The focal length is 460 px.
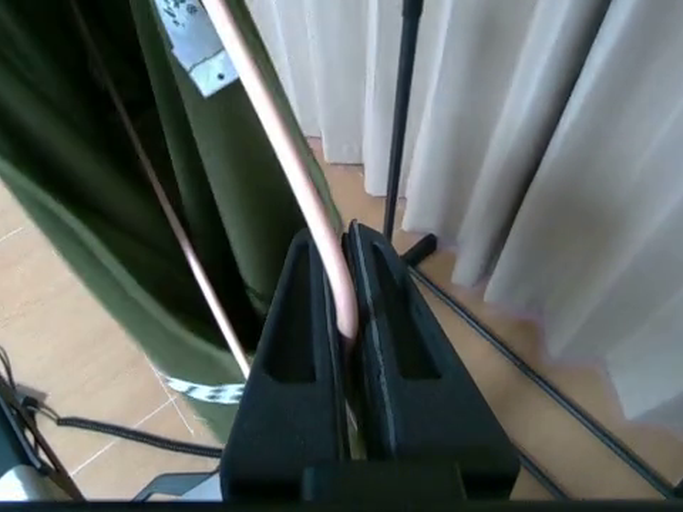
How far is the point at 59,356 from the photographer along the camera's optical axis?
1186 mm

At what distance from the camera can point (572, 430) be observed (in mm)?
1015

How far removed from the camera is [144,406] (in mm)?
1108

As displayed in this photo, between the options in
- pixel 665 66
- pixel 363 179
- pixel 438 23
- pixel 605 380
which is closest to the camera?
pixel 665 66

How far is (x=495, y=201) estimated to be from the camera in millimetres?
998

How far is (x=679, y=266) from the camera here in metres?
0.77

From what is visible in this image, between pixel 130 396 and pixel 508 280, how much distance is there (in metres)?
0.97

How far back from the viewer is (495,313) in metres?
1.16

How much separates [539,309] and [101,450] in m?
1.10

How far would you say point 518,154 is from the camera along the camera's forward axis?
2.866 ft

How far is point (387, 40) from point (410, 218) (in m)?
0.48

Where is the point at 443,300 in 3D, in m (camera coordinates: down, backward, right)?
(0.113, -1.184, 0.252)

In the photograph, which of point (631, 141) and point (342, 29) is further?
point (342, 29)

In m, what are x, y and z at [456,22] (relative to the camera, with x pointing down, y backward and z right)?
(-0.351, -0.705, 0.170)

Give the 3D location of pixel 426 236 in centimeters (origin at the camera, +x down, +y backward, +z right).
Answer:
(-5.0, -123.2, 21.8)

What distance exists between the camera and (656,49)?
1.871 ft

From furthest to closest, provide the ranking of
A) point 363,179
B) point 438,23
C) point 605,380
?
point 363,179
point 605,380
point 438,23

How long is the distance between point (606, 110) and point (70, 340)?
1.31 m

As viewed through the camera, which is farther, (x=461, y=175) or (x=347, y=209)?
(x=347, y=209)

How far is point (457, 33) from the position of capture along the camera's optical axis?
0.72 m

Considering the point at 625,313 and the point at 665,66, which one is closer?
the point at 665,66

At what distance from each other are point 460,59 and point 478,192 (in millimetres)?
308

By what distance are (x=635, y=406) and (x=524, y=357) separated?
22.7 centimetres
